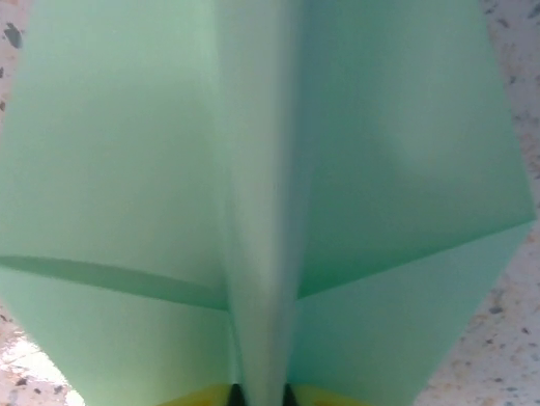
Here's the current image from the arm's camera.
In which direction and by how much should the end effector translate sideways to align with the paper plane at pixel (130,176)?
It comes to 29 millimeters to the left.
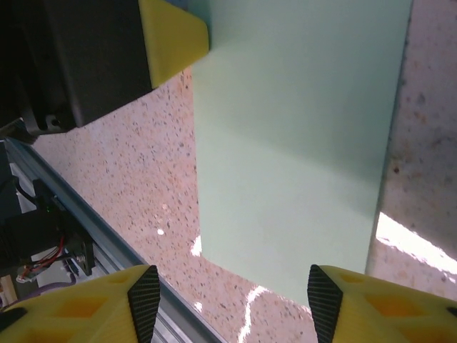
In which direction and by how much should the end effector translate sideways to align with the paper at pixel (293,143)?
It comes to 28 millimeters to the right.
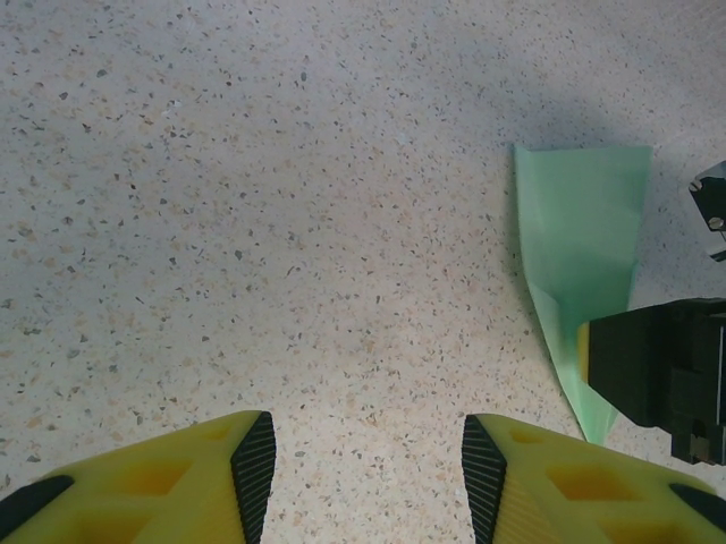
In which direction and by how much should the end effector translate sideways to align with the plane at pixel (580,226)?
It comes to 148 millimeters to the right.
